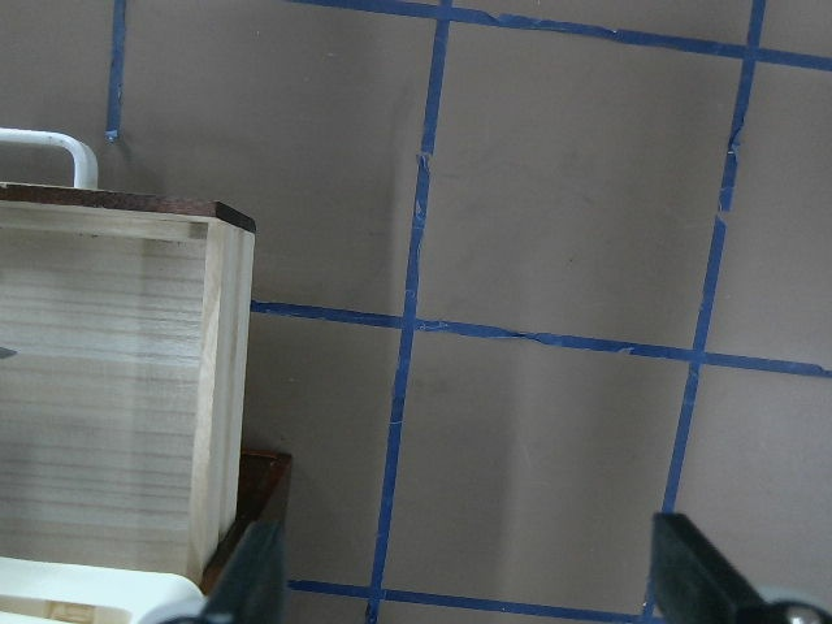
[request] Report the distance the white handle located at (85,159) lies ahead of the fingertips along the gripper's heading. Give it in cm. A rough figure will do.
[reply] 20 cm
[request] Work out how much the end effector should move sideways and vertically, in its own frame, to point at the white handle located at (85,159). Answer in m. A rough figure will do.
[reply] left: 0.20 m, up: 0.12 m
